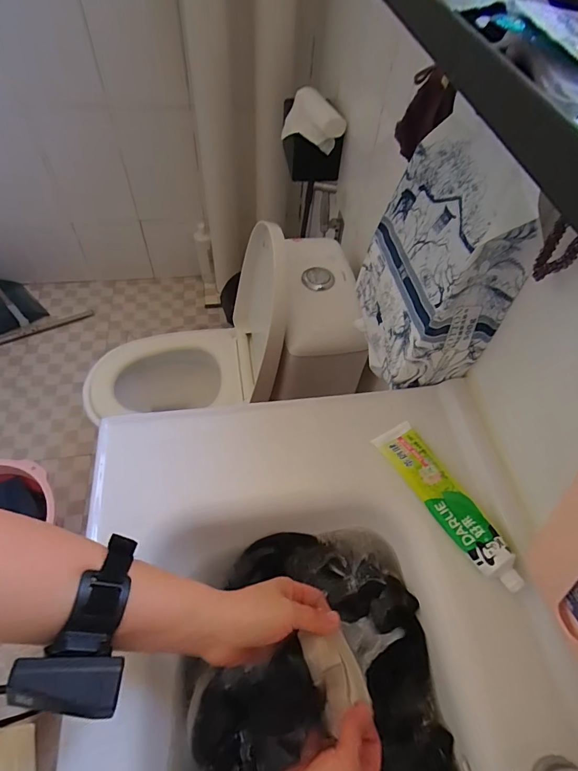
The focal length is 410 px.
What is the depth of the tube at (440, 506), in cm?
46.4
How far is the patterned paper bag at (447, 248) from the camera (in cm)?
51.9
